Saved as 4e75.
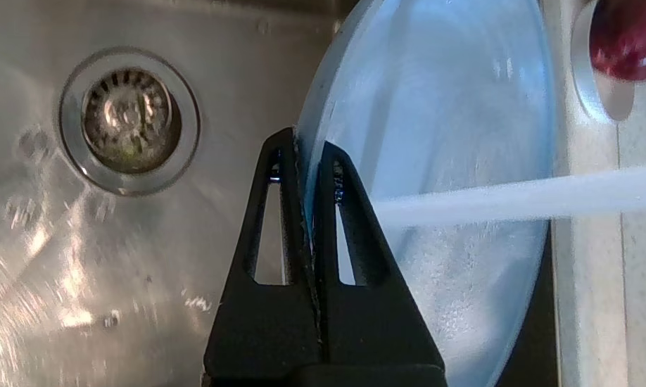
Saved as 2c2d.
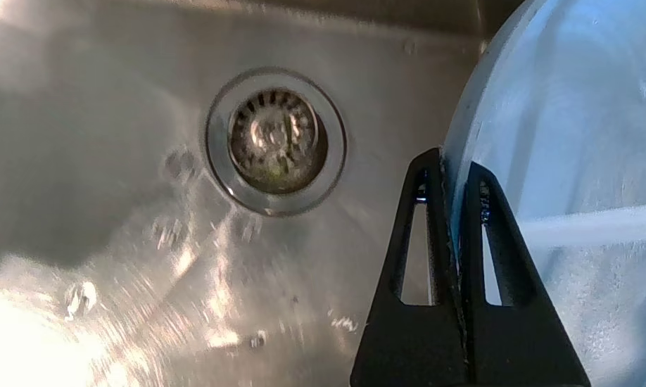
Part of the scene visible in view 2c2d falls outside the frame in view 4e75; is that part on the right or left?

Left.

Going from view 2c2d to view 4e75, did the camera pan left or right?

Right.

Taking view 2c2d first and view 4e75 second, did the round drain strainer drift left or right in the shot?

Left.

